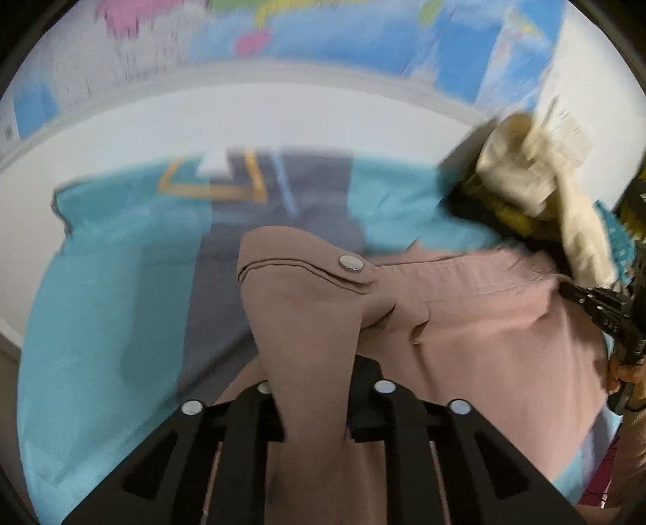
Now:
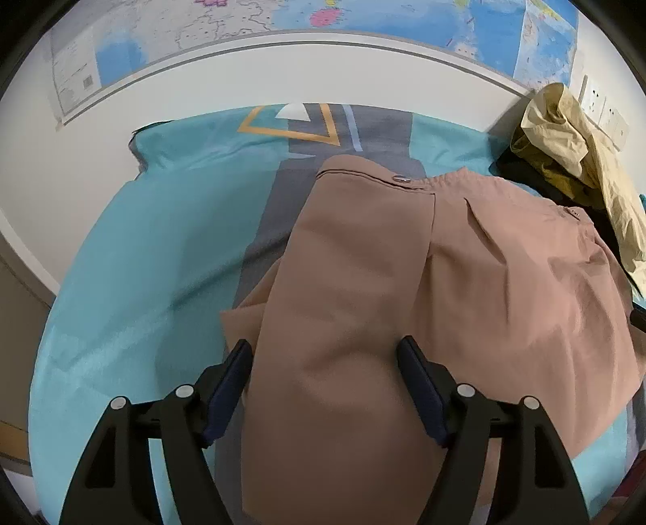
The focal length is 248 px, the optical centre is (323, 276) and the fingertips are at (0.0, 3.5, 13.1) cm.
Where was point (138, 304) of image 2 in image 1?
[98, 427]
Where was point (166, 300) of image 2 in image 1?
[126, 424]
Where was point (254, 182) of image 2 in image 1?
[177, 261]
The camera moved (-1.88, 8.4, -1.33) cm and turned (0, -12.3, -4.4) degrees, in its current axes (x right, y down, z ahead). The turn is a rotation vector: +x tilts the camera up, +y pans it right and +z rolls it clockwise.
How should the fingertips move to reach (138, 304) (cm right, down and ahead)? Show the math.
Match in image 1: (98, 427)
Lens distortion: too large to triangulate
Depth by eye ≈ 14.7 cm
Right of the camera ≈ -13.9 cm
Down from the camera ≈ 2.1 cm
From the fingertips = (right, down, depth) − fingertips = (-13.9, 2.1, 14.7) − (0.0, 3.5, 13.1) = (-13.9, -1.4, 1.6) cm
Would the fingertips close on that exact spot? no
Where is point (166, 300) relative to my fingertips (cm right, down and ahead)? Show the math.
Match in image 1: (126, 424)
Lens distortion: too large to triangulate
Depth by eye ≈ 15.2 cm
Right of the camera ≈ -11.3 cm
Down from the camera ≈ 1.7 cm
From the fingertips = (right, down, depth) − fingertips = (-11.3, 1.7, 15.2) − (0.0, 3.5, 13.1) = (-11.3, -1.8, 2.1) cm
Would the fingertips close on that exact spot? no
